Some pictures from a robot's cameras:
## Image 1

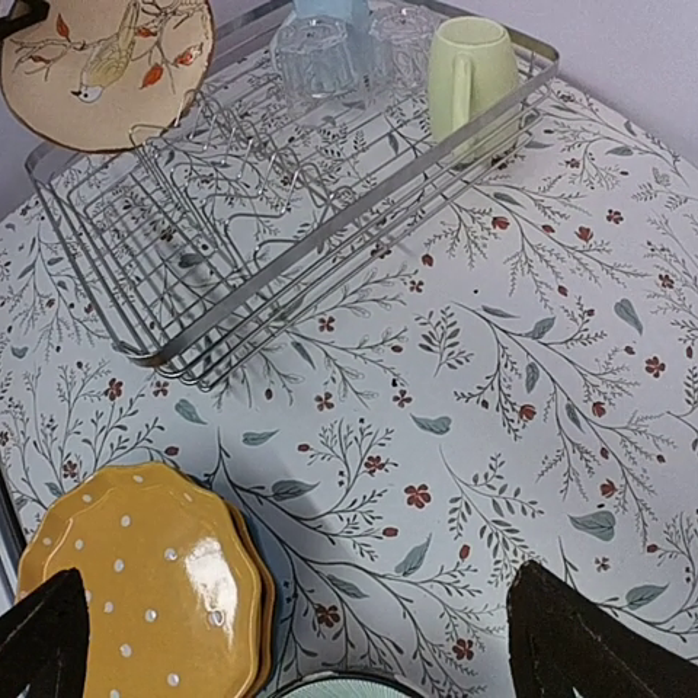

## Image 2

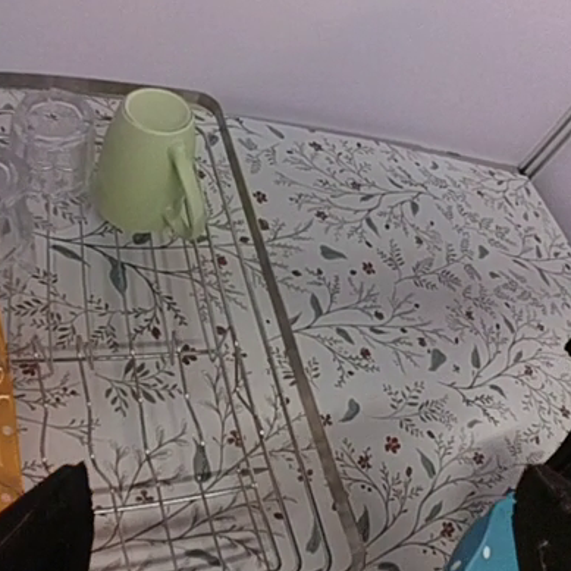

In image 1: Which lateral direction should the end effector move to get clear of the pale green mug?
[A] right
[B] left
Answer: [B]
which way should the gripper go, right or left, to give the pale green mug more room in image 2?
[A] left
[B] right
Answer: [B]
